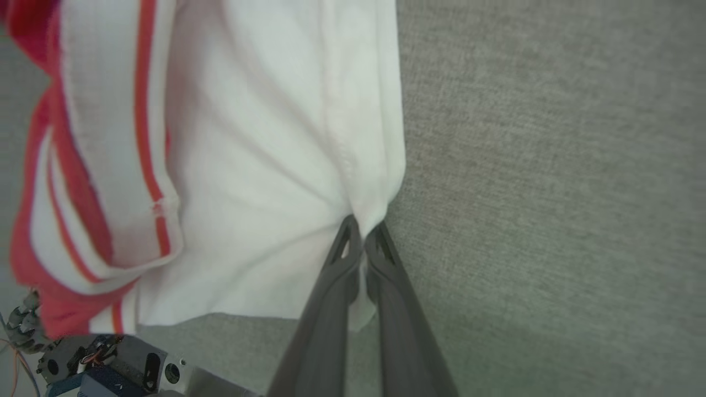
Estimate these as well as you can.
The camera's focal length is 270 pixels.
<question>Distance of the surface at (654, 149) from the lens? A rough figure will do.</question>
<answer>It's about 0.07 metres away.</answer>
